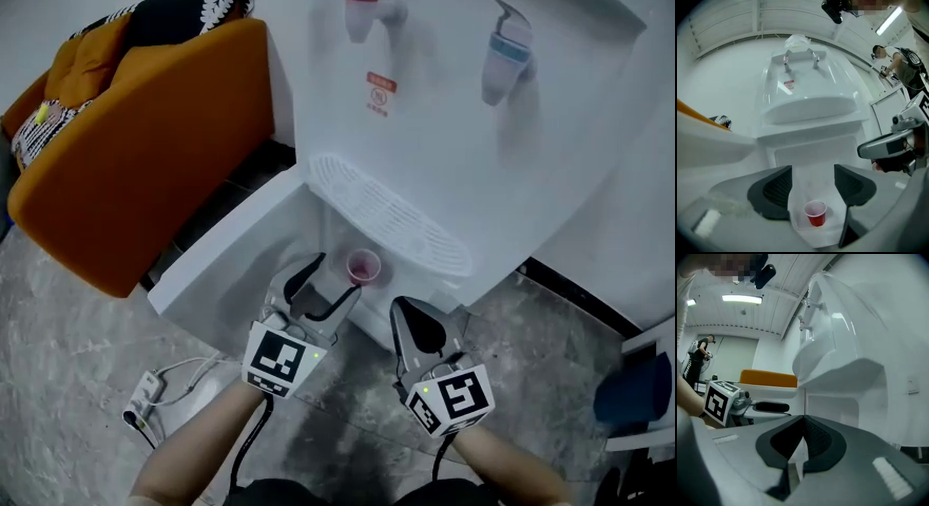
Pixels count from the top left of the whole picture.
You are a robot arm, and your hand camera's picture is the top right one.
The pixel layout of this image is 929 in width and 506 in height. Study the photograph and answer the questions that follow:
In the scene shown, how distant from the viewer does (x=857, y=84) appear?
34.64 inches

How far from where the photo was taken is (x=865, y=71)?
5.739 feet

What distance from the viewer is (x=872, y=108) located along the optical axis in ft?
2.655

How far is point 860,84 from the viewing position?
0.938 meters

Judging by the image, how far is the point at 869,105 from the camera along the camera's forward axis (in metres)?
0.804

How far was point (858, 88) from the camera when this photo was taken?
2.826 feet

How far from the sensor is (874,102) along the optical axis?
785 millimetres
